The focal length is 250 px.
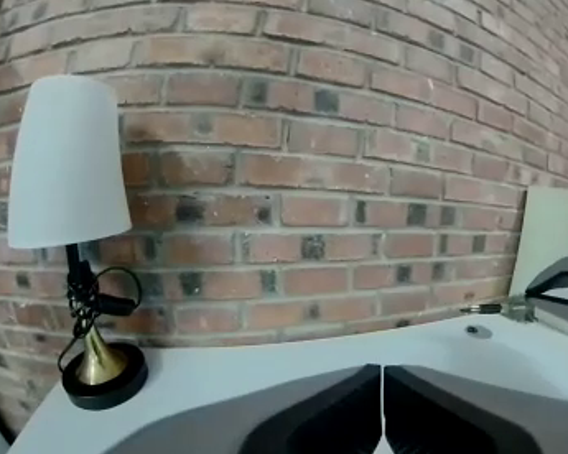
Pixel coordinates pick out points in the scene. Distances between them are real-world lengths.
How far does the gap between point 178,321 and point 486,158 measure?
0.672 m

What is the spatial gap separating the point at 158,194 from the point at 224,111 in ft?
0.509

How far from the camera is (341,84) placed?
37.2cm

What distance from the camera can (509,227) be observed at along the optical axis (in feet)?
1.399

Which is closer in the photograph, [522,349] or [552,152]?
[522,349]

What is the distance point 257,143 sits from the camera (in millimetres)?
383

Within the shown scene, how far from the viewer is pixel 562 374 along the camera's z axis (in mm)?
187

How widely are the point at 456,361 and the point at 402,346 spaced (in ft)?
0.329

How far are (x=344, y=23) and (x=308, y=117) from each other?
182 mm

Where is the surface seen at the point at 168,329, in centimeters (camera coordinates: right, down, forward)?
(-20.5, 16.8, 42.1)

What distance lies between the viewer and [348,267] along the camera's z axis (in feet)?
1.379

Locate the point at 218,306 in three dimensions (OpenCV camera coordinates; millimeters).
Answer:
(-113, 128, 419)

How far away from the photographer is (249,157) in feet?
1.267

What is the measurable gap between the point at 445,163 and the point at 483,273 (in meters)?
0.288

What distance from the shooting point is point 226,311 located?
0.421 m

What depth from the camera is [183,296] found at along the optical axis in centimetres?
41.4

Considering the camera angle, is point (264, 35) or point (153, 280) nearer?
point (264, 35)

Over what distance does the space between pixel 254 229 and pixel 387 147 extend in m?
0.259

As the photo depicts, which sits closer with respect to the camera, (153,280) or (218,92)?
(218,92)

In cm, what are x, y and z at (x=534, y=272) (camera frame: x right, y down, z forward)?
(56.8, 10.2, 37.4)

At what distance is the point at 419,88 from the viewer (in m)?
0.375
